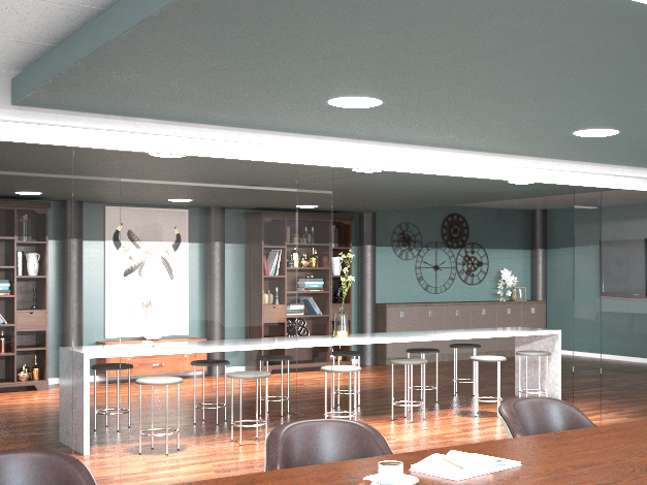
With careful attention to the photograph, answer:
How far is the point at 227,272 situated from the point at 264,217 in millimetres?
387

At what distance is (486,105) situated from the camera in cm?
423

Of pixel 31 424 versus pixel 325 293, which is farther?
pixel 325 293

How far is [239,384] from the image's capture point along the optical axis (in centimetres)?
507

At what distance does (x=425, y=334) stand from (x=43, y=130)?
438 centimetres

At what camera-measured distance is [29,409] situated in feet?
14.7

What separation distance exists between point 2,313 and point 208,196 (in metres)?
1.22

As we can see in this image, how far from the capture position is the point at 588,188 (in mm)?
6541

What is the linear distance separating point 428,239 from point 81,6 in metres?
10.1

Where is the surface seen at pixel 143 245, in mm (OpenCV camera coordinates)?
(-928, 15, 4813)

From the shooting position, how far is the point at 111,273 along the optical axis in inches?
186

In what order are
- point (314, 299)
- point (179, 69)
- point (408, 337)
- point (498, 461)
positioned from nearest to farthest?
point (498, 461), point (179, 69), point (314, 299), point (408, 337)

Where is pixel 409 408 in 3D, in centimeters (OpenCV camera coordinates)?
(79, 153, 836)

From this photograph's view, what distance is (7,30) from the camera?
3.66 metres

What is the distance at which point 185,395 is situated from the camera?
4905 millimetres

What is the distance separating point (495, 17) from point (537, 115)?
5.84ft

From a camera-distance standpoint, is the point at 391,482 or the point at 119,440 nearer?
the point at 391,482

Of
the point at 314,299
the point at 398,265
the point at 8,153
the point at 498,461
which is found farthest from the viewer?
the point at 398,265

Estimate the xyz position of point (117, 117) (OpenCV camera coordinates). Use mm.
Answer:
(-1026, -623, 4664)

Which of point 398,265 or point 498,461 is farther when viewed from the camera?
point 398,265

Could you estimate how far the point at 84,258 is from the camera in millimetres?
4654

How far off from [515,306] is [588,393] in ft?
22.8

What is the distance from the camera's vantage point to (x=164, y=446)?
484 centimetres
